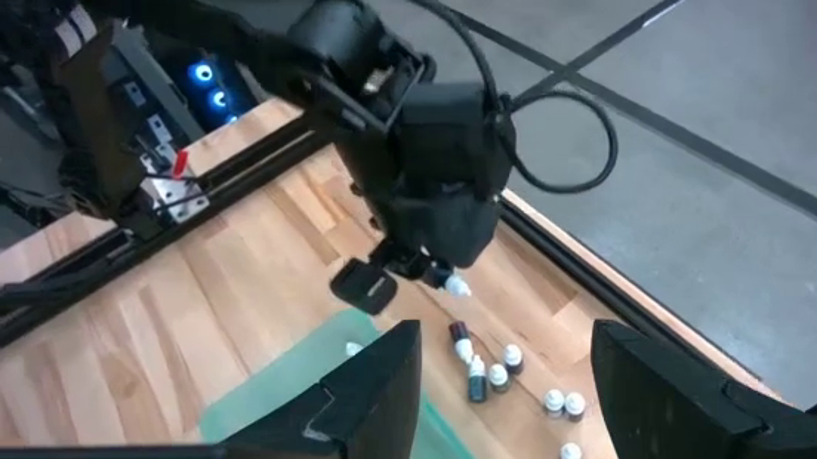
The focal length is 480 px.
Q: Relative to the white dropper cap @ <570, 453>, is the camera's pointing error a leftward one?
A: yes
Q: For 'the gripper does not have the white dropper cap @ <570, 453> on its ___ side' to be accurate in the camera view, which word goes in the blank, left or right?
A: left
